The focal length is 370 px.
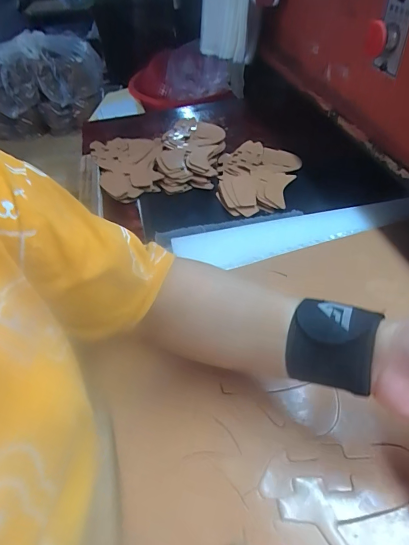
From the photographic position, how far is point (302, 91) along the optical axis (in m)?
0.643

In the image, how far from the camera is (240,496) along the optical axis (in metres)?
0.280

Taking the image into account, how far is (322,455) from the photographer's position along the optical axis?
29.3cm

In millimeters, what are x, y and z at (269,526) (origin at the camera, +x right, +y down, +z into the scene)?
(47, 181, 265)

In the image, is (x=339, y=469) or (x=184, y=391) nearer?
(x=339, y=469)

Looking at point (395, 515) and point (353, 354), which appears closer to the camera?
point (353, 354)

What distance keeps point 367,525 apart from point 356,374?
0.379 ft

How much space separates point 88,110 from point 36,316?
124.2cm

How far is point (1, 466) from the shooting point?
0.189 metres

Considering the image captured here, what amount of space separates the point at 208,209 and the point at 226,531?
0.440 metres

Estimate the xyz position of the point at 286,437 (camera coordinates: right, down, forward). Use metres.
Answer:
(0.067, 0.136, 0.305)

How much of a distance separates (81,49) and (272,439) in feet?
4.477

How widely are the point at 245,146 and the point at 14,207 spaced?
56.7 centimetres

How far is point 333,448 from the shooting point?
0.971 feet

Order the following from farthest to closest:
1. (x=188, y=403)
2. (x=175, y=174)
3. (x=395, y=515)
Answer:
(x=175, y=174), (x=188, y=403), (x=395, y=515)

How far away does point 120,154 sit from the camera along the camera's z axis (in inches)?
28.98

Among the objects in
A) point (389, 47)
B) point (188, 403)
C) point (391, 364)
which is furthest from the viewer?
point (389, 47)

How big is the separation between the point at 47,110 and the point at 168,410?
1269mm

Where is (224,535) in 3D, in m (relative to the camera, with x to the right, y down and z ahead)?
(0.014, 0.188, 0.264)

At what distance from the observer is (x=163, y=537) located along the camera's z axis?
268mm

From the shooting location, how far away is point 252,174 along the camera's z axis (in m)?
0.642

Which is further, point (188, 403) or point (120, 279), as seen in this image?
point (188, 403)

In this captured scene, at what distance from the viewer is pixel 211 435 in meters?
0.314
